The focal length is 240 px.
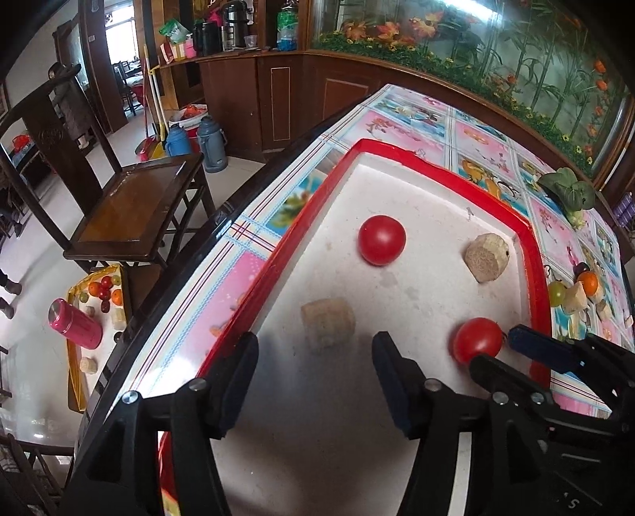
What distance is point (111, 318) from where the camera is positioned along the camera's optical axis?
1.216 feet

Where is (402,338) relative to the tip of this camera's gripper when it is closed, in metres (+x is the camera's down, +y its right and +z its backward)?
(0.004, 0.053, -0.005)

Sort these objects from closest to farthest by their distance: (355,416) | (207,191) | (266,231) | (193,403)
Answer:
(193,403)
(355,416)
(266,231)
(207,191)

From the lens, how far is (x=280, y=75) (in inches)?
36.85

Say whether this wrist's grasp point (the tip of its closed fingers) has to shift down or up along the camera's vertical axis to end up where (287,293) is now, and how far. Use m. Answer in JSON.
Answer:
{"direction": "up", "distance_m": 0.023}

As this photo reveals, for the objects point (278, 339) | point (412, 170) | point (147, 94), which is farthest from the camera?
point (147, 94)

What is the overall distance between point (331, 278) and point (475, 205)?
167mm

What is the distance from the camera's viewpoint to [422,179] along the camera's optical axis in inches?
8.01

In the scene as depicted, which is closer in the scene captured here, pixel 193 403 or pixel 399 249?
pixel 193 403

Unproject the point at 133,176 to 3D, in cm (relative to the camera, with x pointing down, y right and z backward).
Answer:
(-32.8, -60.9, -61.0)

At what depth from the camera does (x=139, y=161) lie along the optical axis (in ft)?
4.73

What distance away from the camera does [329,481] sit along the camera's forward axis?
92 mm

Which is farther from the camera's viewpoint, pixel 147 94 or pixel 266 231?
pixel 147 94

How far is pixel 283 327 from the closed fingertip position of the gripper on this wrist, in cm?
1.8

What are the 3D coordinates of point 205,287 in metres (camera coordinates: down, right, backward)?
(0.008, -0.066, -0.137)

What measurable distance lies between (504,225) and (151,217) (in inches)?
27.43

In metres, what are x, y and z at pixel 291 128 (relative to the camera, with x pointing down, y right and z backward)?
(-0.843, -0.134, -1.237)

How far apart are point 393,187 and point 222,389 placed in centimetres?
20.7

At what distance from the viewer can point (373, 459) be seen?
0.325 ft

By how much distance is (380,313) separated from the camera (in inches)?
5.66

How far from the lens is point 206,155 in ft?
4.03

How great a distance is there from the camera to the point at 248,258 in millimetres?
152

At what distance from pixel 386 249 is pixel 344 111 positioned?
0.812 feet

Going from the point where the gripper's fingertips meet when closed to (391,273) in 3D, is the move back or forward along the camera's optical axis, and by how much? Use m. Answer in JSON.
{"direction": "forward", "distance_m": 0.029}

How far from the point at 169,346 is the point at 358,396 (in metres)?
0.11

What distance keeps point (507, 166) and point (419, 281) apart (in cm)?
35.1

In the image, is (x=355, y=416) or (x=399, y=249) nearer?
(x=355, y=416)
